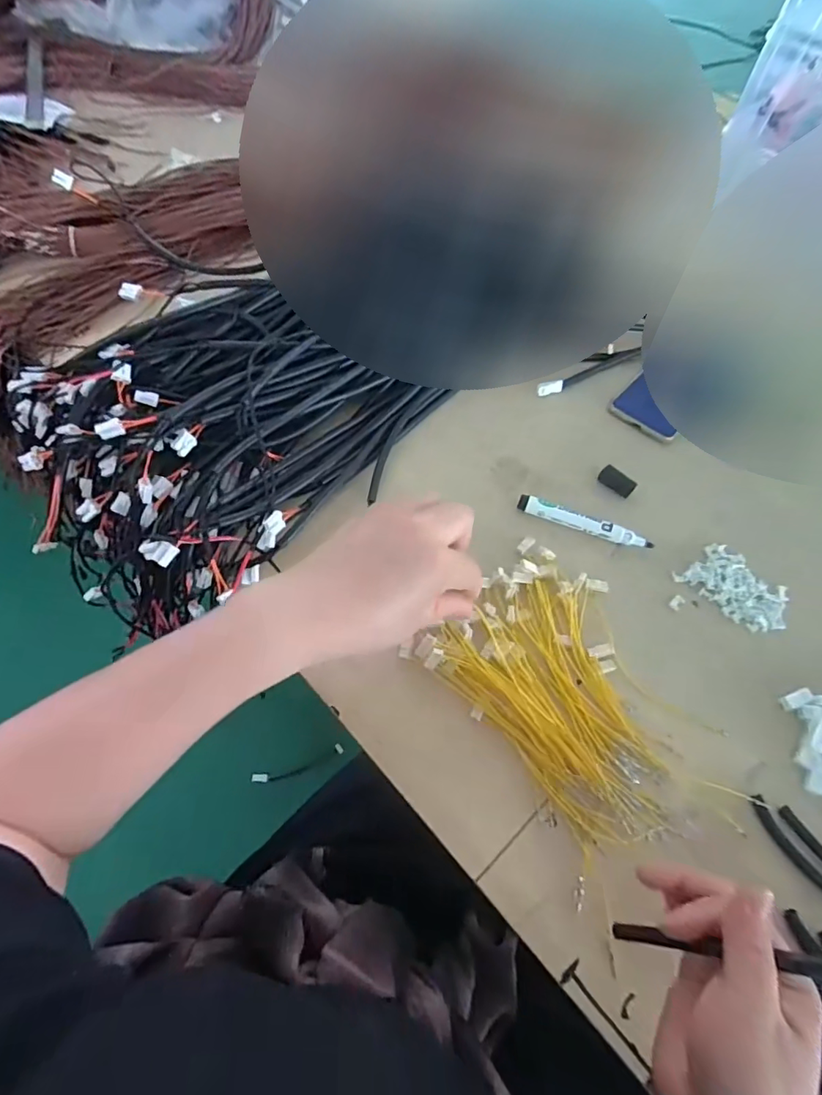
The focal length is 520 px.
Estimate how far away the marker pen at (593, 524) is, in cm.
47.8
